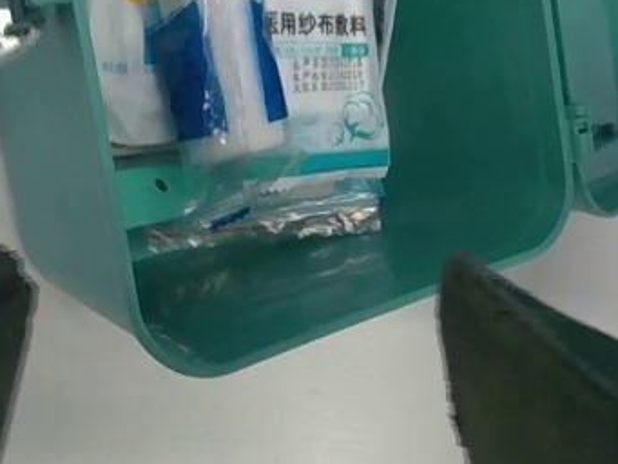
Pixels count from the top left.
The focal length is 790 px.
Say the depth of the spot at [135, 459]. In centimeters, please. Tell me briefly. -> The distance from the camera to the spot at [135, 459] is 32.0 centimeters.
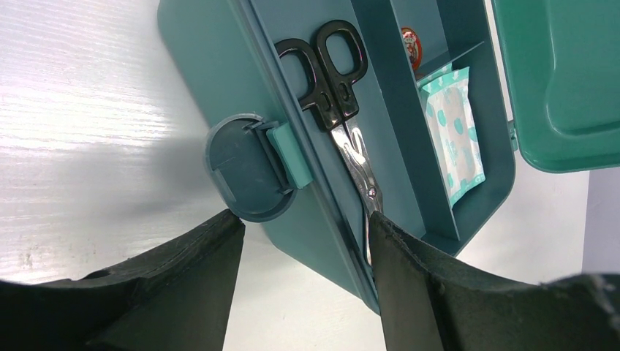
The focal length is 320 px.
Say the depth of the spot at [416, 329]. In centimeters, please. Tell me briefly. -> The distance from the camera to the spot at [416, 329] is 7.6 centimeters.
